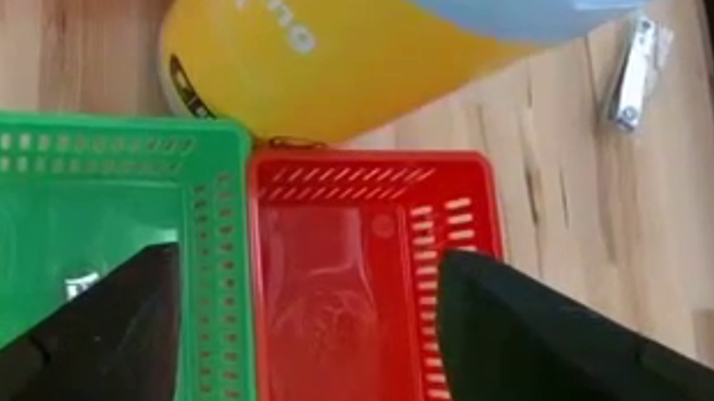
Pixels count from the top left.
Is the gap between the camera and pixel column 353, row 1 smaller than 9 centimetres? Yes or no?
No
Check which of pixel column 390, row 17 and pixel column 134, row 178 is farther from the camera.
Pixel column 134, row 178
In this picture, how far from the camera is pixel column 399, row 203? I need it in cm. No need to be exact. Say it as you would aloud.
Thirty-eight centimetres
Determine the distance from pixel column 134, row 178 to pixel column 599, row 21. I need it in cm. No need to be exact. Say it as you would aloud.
Twenty-one centimetres
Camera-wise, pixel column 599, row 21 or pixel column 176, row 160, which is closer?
Pixel column 599, row 21
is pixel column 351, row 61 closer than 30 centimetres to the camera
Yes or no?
Yes
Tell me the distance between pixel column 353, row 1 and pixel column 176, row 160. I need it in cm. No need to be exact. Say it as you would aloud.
Fourteen centimetres
